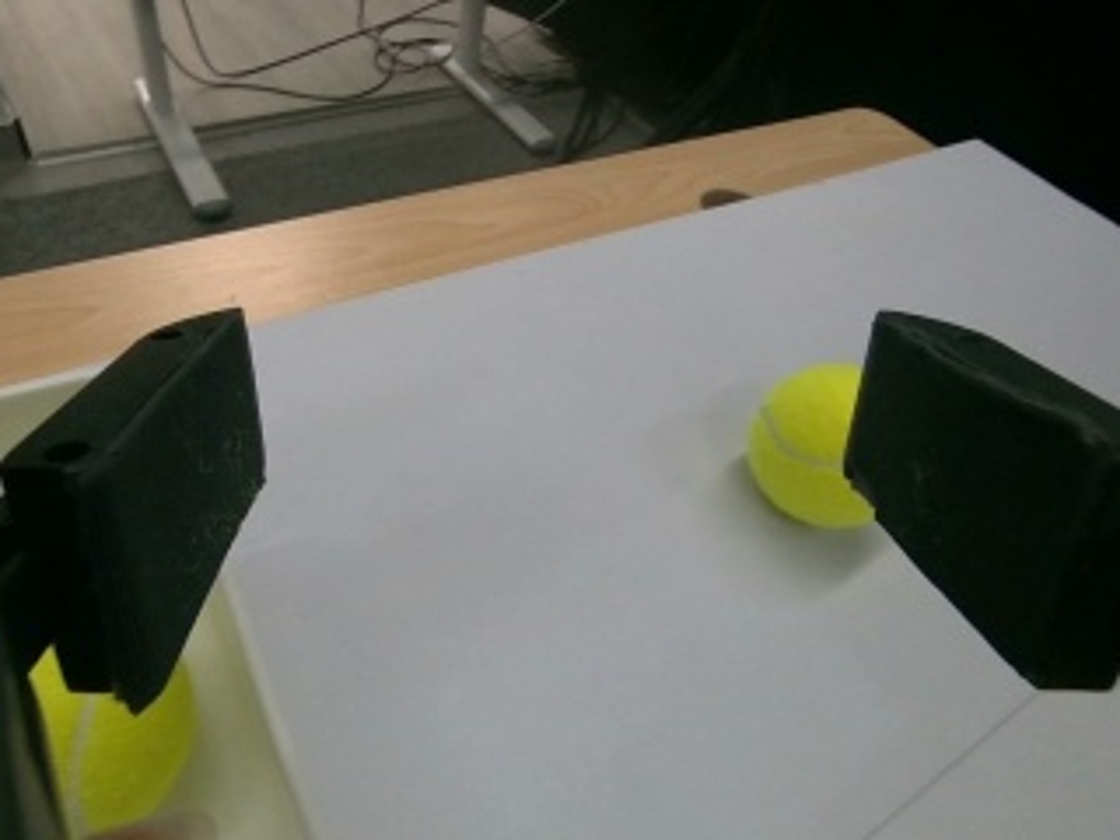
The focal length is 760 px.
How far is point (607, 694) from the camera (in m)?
0.263
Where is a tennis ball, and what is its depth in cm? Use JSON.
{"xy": [803, 421], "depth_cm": 29.0}
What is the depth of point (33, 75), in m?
1.773
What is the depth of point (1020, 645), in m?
0.077
